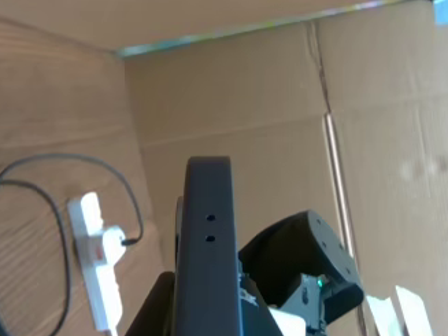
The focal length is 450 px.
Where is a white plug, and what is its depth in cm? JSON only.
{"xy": [100, 247], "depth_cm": 64.1}
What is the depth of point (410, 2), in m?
0.950
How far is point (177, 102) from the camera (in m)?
1.034
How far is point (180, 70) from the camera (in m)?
1.026
